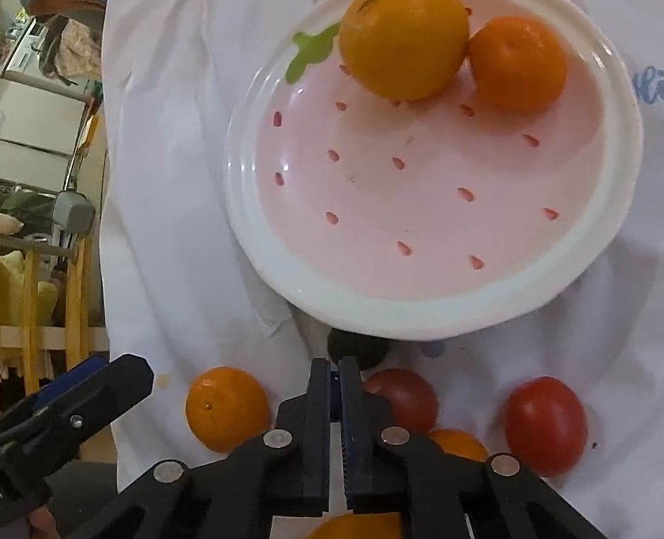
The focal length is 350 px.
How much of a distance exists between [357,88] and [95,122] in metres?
2.38

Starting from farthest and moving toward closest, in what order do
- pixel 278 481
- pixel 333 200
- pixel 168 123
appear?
pixel 168 123
pixel 333 200
pixel 278 481

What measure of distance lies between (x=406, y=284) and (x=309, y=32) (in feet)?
0.51

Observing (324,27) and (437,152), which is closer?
(437,152)

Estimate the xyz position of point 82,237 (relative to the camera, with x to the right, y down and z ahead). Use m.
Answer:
(-1.260, -0.168, 1.463)

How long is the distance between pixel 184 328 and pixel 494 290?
0.17 metres

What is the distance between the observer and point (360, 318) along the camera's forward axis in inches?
5.12

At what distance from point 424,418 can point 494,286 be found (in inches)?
2.20

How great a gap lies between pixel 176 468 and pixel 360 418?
1.90 inches

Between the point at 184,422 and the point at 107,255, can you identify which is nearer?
the point at 184,422

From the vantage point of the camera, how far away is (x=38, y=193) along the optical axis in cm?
158.5

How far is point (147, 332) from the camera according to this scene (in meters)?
0.21

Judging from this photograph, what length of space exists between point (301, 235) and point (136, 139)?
17.3cm

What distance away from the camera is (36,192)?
5.173 feet

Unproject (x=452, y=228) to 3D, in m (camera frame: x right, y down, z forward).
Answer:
(0.050, -0.017, 0.142)

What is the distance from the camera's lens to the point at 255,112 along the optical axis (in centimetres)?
18.4

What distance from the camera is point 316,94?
0.18 meters

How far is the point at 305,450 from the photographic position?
0.08m

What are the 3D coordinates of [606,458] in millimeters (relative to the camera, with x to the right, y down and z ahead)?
(105, 71, 89)

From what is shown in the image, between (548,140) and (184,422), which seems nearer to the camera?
(548,140)

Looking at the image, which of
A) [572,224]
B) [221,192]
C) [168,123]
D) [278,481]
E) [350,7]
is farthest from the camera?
[168,123]

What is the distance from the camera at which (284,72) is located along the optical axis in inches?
7.16

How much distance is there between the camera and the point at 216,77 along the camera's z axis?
0.708ft
